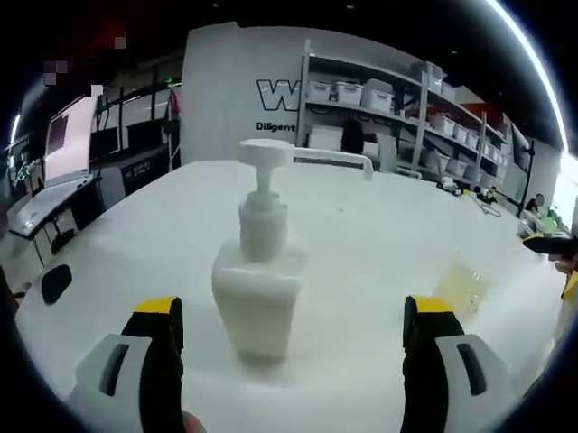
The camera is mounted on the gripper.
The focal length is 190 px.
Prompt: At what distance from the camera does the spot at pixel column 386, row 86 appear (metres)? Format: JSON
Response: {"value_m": 1.598}

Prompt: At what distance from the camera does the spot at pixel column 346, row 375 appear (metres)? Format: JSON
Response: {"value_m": 0.141}

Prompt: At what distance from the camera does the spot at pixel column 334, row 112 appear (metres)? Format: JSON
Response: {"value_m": 2.138}

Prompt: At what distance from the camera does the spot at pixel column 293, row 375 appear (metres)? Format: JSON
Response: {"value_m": 0.142}

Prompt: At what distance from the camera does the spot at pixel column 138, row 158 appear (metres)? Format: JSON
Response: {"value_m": 1.505}

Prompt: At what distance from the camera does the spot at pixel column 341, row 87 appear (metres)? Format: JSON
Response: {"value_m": 1.644}

